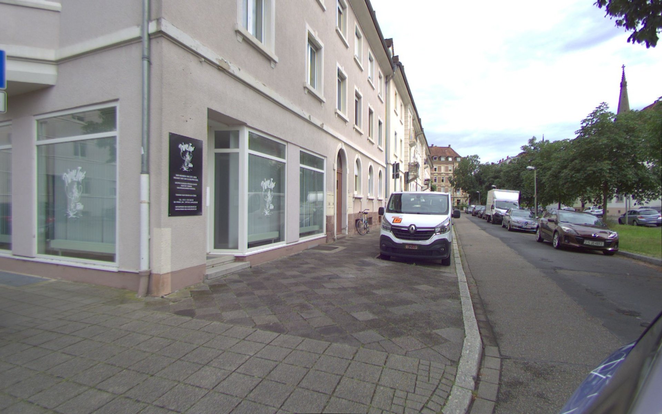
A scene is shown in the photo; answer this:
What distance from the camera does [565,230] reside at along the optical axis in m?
12.3

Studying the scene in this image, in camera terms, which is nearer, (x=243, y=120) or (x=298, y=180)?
(x=243, y=120)

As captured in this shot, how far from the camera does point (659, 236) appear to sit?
596 inches

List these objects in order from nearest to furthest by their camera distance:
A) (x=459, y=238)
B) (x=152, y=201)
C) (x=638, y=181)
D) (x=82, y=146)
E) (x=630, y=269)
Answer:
(x=152, y=201) → (x=82, y=146) → (x=630, y=269) → (x=459, y=238) → (x=638, y=181)

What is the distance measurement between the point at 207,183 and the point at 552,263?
341 inches

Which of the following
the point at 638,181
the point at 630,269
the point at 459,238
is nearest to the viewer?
the point at 630,269

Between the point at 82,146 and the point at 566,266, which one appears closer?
the point at 82,146

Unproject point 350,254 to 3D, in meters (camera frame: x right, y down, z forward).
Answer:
(0.67, 1.38, 9.56)

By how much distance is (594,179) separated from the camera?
21694 mm

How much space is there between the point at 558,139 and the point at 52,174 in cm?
4606

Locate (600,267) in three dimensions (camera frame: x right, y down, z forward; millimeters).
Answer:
(6742, 1517, 8421)

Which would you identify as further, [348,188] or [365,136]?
[365,136]

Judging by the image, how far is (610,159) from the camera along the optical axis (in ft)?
68.0

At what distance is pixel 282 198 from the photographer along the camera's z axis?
9.26 m

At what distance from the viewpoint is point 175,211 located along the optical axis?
17.6ft

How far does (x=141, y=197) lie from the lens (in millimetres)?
5158

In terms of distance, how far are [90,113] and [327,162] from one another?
7.19m

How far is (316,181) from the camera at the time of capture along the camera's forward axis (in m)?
12.1

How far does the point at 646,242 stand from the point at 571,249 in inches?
152

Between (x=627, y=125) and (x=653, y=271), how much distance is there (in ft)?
61.0

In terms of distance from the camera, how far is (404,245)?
8538 mm

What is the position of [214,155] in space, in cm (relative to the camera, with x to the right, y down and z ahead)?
(-263, -107, 804)

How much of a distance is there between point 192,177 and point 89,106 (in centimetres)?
221
